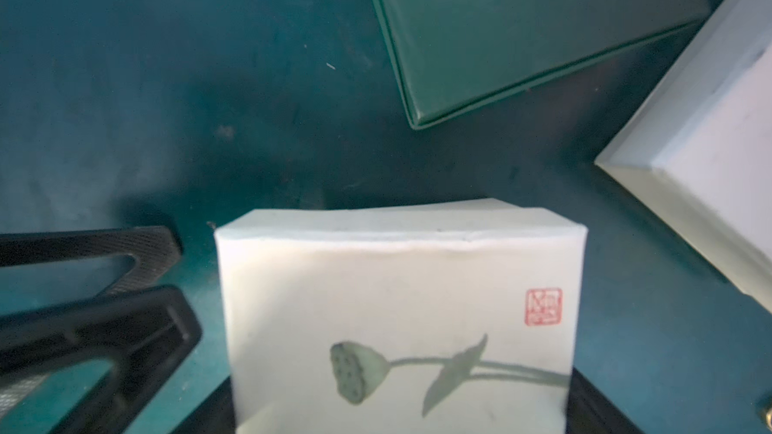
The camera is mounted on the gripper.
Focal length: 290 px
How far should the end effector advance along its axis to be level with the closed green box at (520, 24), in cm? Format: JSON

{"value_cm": 3}

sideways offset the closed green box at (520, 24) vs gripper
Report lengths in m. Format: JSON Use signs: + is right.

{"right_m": 0.03}

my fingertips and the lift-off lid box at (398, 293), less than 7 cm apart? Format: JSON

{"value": true}

